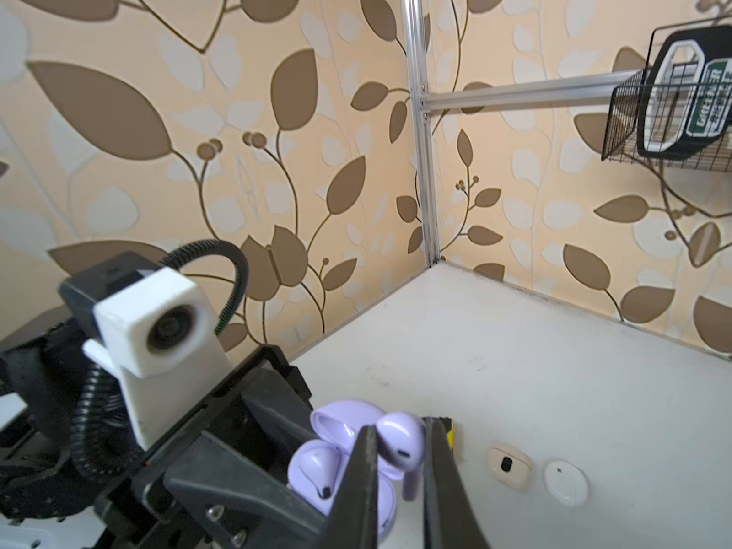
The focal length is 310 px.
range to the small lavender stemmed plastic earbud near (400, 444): 3.7 in
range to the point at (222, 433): 6.6 in
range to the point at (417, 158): 33.3 in
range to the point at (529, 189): 25.7 in
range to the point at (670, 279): 20.1 in
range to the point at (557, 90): 20.6 in
